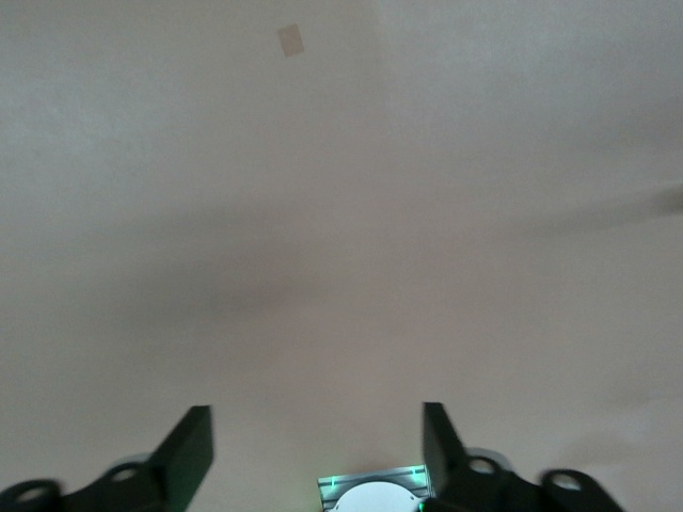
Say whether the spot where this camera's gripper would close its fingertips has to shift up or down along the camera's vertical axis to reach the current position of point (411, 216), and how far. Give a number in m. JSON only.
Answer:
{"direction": "up", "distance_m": 0.119}

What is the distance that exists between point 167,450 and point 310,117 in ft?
1.419

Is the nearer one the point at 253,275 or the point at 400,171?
the point at 400,171

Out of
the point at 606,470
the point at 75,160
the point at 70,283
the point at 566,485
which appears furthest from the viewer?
the point at 606,470

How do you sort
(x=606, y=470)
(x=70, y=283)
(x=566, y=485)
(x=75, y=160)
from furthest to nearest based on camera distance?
(x=606, y=470)
(x=70, y=283)
(x=75, y=160)
(x=566, y=485)

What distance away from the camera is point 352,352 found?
0.593m

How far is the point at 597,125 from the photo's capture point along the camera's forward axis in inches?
19.45

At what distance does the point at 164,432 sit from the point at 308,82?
21.76 inches

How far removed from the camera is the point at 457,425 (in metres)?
0.636

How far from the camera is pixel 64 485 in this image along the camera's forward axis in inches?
26.41

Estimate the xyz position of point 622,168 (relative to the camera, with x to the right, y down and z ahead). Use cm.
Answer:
(34.6, -11.6, 51.1)

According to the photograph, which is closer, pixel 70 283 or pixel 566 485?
pixel 566 485

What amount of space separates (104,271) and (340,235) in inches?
12.66

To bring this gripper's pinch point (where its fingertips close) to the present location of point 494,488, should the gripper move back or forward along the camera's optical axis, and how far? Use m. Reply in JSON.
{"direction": "back", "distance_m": 0.065}

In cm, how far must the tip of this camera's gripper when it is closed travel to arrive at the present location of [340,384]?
46.3

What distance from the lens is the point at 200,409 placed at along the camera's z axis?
14.6 cm

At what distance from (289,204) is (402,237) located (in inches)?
5.95

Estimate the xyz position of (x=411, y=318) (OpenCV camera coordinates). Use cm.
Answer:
(9.2, 8.0, 57.6)

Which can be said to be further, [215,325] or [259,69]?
[215,325]

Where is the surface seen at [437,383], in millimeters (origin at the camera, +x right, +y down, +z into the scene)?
(136, 182, 611)

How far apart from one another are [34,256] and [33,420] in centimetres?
27.3

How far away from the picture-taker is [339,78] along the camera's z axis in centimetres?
47.6

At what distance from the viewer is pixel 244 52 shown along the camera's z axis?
0.466 meters

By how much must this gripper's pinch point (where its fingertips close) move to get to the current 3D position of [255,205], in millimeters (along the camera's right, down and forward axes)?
(-103, -132, 359)

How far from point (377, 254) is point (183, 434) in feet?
1.412

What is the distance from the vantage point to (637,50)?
468 mm

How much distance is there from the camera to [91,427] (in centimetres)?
63.3
